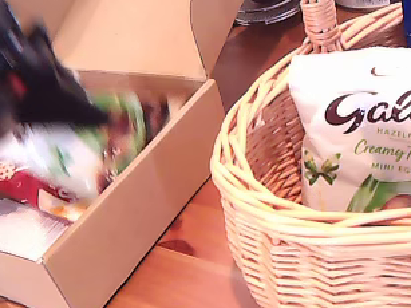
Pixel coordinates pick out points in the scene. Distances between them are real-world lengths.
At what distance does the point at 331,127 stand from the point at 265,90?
4.3 cm

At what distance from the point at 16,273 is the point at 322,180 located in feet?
0.64

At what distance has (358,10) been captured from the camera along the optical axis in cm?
63.3

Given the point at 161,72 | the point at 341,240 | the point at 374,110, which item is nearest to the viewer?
the point at 341,240

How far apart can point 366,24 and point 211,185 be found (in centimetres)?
17.5

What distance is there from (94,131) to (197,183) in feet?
0.29

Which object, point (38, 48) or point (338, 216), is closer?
point (338, 216)

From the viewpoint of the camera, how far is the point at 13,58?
15.35 inches

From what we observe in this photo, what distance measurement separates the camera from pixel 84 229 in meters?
0.38

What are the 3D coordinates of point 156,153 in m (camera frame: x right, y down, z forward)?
(-0.035, 0.000, 0.432)

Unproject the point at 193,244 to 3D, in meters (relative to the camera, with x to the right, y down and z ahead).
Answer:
(-0.009, 0.064, 0.429)

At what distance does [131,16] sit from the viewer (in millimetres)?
557

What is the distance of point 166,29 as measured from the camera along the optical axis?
20.72 inches

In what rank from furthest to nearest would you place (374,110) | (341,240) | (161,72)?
(161,72), (374,110), (341,240)

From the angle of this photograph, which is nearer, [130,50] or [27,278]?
[27,278]

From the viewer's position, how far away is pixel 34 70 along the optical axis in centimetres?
39.5

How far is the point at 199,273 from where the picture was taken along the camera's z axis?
404 mm

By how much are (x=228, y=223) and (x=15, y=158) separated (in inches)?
9.30

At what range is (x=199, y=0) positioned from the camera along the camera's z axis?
457mm

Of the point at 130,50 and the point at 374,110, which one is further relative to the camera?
the point at 130,50

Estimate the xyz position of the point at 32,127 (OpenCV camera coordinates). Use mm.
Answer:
(-122, -18, 433)

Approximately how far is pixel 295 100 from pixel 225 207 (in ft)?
0.27

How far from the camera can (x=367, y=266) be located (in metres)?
0.25
